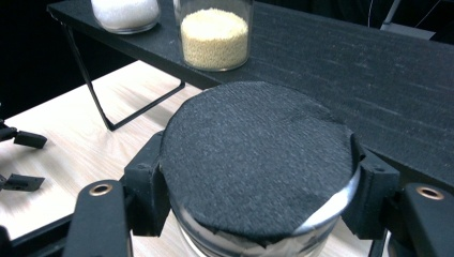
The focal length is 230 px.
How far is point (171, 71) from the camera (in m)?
0.205
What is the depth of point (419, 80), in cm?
17.8
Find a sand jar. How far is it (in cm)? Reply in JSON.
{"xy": [213, 20], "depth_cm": 15.7}
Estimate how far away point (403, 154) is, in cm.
12.3
